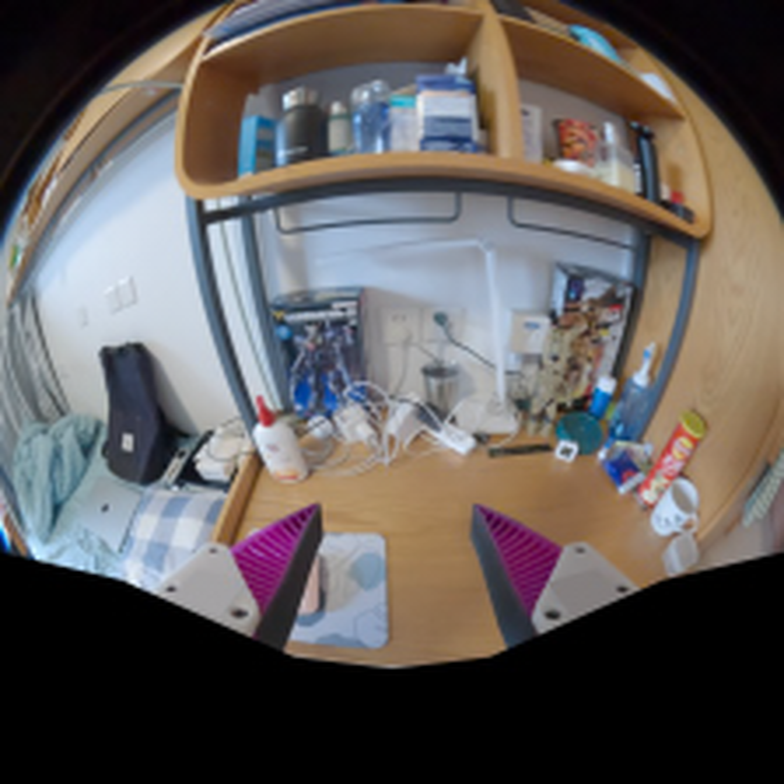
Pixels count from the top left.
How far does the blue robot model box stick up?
approximately 31.0 cm
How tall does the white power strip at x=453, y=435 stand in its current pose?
approximately 4.8 cm
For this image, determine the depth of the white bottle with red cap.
approximately 53.3 cm
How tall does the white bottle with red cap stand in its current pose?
approximately 17.8 cm
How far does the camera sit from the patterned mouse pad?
approximately 37.9 cm
